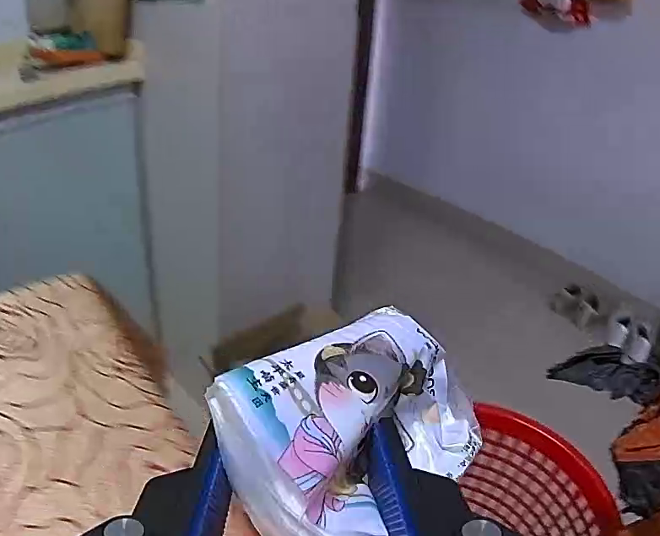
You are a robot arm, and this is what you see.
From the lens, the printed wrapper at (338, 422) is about 10.7 cm away.
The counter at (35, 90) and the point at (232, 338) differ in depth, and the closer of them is the counter at (35, 90).
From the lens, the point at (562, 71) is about 165.9 cm away.
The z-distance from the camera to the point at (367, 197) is 243.3 cm.
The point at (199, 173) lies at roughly 88.7 cm from the camera.
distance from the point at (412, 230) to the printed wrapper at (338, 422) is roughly 210.0 cm
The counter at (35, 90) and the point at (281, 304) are 67.1 cm apart.
